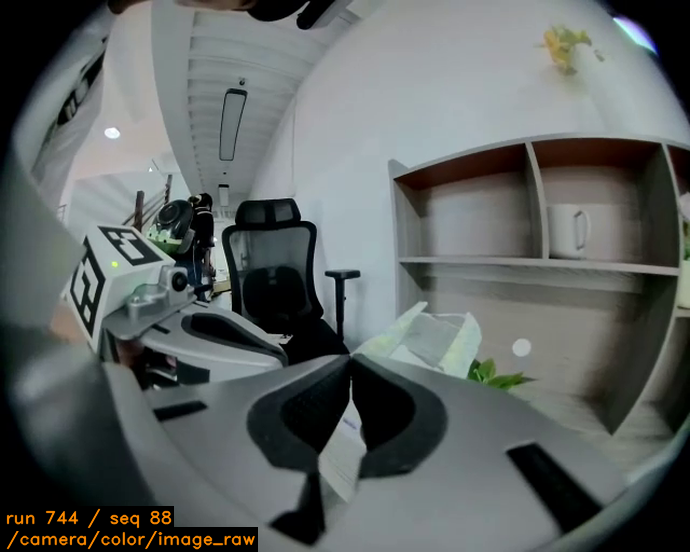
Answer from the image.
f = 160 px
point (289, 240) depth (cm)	88.5
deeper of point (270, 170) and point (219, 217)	point (219, 217)
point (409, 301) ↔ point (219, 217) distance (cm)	556.9
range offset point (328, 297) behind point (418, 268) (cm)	48.1
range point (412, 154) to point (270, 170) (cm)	202.6
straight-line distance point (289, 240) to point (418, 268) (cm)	71.3
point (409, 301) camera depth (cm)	43.8
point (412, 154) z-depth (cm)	44.5
